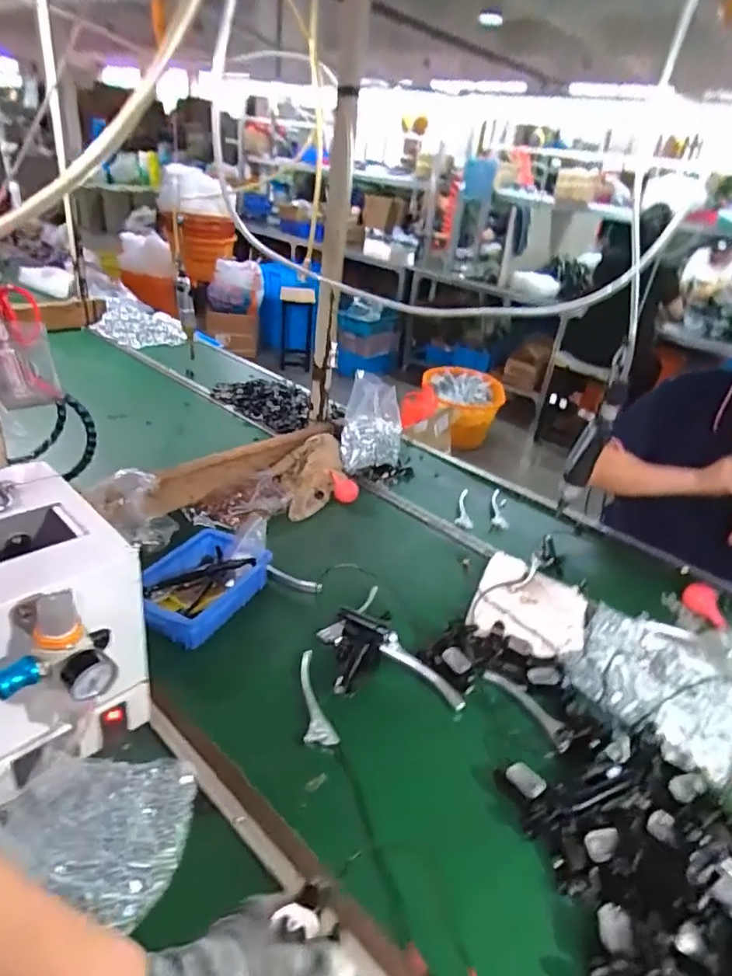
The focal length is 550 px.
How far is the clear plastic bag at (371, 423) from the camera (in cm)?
126.9
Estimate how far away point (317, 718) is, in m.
0.72
